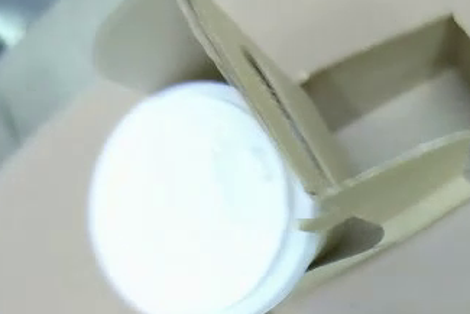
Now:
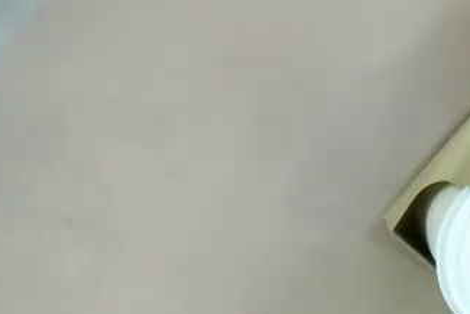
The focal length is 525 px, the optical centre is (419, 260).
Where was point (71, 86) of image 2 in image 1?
[333, 32]
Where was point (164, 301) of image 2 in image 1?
out of view
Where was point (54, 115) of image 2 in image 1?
[300, 55]
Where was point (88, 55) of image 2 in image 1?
[366, 8]
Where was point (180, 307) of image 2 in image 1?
out of view
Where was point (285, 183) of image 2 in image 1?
out of view
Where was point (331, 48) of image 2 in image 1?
out of view
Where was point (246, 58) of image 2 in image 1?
out of view
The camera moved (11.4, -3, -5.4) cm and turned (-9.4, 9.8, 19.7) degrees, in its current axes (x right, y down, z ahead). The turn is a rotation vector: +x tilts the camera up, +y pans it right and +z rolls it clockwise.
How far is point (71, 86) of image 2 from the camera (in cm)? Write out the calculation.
In image 1: (333, 32)
Lens distortion: too large to triangulate
Depth ≈ 35.6 cm
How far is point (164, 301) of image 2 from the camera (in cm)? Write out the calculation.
In image 1: out of view, so can't triangulate
Depth ≈ 39.8 cm
